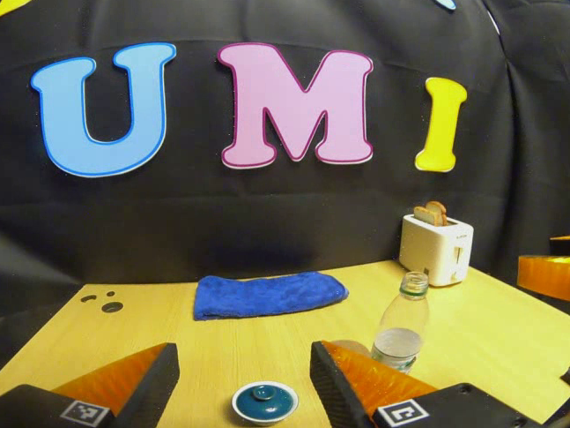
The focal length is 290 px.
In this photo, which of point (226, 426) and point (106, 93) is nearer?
point (226, 426)

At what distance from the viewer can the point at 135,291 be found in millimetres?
630

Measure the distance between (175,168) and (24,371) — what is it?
564 mm

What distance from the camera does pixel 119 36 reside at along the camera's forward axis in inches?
16.10

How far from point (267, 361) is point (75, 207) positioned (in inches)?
21.64

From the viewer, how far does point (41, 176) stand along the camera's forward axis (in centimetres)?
45.4

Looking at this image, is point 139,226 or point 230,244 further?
point 230,244

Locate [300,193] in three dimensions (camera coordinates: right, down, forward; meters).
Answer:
(0.037, -0.052, 0.638)

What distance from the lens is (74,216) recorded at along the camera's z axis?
1.701 feet

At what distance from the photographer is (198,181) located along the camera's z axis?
1.876 feet

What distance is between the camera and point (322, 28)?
513mm

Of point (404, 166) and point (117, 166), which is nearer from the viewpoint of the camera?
point (117, 166)

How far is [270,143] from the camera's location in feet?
1.893

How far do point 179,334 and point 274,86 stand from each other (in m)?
0.599

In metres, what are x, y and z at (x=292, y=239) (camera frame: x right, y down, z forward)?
(0.018, 0.070, 0.680)

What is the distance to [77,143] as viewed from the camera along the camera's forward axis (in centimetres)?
45.0

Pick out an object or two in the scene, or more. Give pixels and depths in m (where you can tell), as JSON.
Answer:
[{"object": "desk", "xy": [492, 336]}, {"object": "teacup", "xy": [265, 404], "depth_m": 0.261}, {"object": "water bottle", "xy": [401, 325]}]

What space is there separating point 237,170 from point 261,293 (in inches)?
12.49
